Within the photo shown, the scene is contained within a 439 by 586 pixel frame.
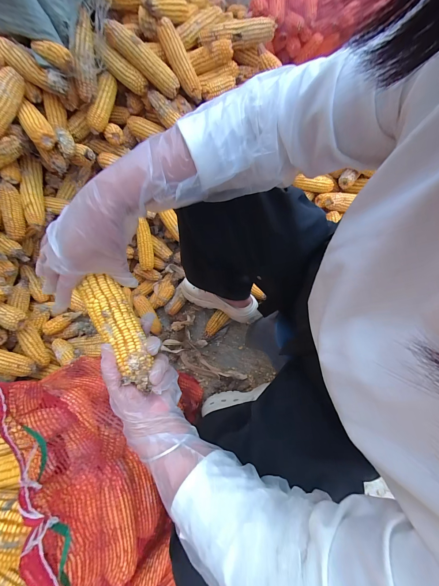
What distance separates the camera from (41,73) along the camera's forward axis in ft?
1.934

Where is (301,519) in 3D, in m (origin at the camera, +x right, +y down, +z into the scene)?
(0.073, 0.202, 0.225)

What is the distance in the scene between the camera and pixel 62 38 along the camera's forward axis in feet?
1.958

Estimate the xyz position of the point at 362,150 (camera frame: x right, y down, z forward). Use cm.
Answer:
(14.2, -14.1, 24.9)

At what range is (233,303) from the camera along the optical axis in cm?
76.2

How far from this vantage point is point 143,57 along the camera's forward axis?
645 mm

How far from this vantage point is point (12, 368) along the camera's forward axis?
2.068 ft

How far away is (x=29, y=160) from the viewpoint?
681mm

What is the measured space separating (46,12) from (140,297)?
2.361 ft

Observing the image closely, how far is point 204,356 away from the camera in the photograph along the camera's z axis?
0.860 meters

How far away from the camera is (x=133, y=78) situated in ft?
2.177

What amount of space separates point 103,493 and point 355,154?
0.529 metres

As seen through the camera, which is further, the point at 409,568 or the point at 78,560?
the point at 78,560

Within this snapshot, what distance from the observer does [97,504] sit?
1.141 feet

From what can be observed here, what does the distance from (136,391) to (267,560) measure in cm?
20.5

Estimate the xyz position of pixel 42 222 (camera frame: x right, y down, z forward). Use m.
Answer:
(-0.491, -0.194, 0.697)

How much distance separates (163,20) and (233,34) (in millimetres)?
186

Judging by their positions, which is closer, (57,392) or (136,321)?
(136,321)

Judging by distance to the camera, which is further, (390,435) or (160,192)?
(160,192)

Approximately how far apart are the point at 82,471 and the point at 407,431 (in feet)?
1.298

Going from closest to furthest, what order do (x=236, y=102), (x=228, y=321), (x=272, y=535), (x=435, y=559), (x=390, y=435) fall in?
1. (x=435, y=559)
2. (x=390, y=435)
3. (x=272, y=535)
4. (x=236, y=102)
5. (x=228, y=321)

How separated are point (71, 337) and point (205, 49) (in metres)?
0.906

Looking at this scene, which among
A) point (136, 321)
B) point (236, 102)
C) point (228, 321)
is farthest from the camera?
point (228, 321)
